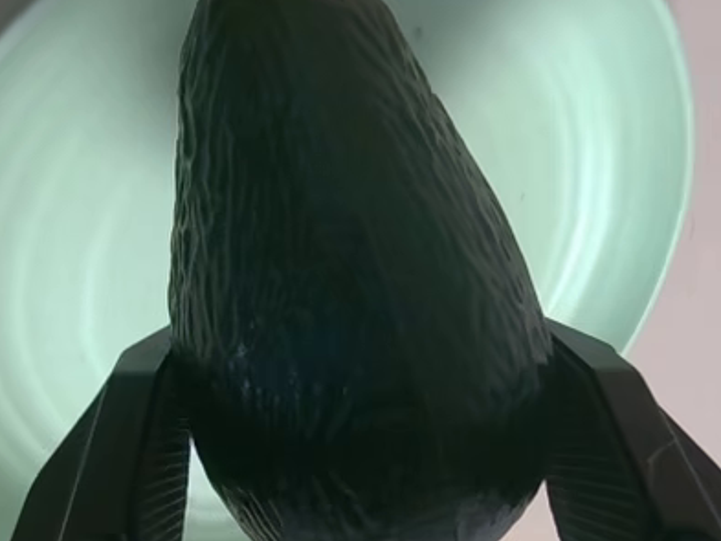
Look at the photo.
Prompt: What depth would a depth sensor at the camera report for the mint green plate seen at (x=55, y=301)?
Response: Approximately 15.9 cm.

Prompt: Estimate the camera's range to the avocado seen at (x=351, y=244).
Response: Approximately 8.5 cm.

Prompt: depth of the spot at pixel (x=615, y=426)
Response: Approximately 9.1 cm.

Prompt: Next: depth of the spot at pixel (x=646, y=142) minus depth of the spot at pixel (x=593, y=22).
Response: Approximately 2.7 cm.

Prompt: Tell me how far into the scene the spot at pixel (x=580, y=290) sits, measured from the camera.
Response: Approximately 21.9 cm.

Prompt: Give the 3D distance separating the avocado seen at (x=351, y=244) and the mint green plate seen at (x=55, y=301).
Response: Approximately 10.1 cm.

Prompt: How far is the spot at pixel (x=580, y=290) from the spot at pixel (x=646, y=142)?
Response: Approximately 4.6 cm.

